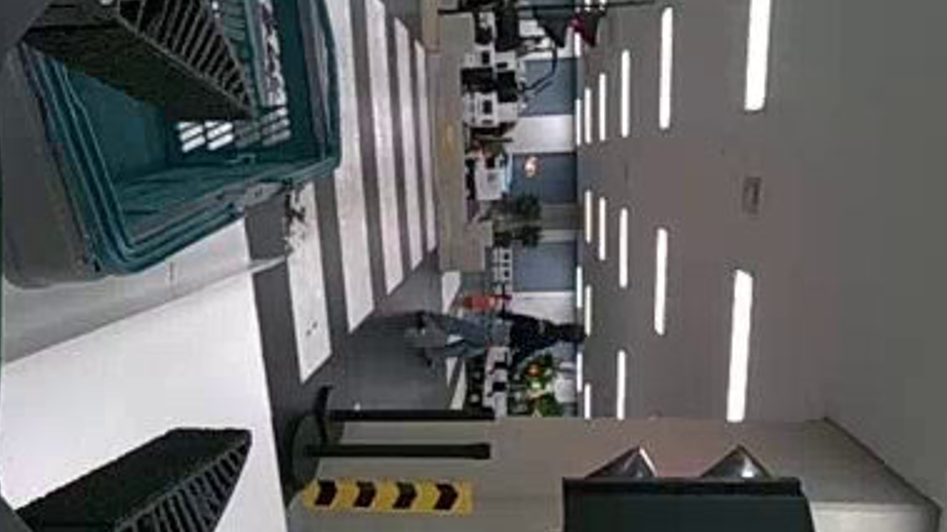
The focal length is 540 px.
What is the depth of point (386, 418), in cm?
282.6
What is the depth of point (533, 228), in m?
10.937
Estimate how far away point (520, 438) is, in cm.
291.0
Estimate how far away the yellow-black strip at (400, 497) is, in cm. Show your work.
Physical size ≈ 78.2 cm
Endpoints: (303, 497), (471, 497)
Size in the image = 471 − 303 = 168 px
Depth = focal length × physical size / size in the image = 540 × 78.2 / 168 = 251.4 cm
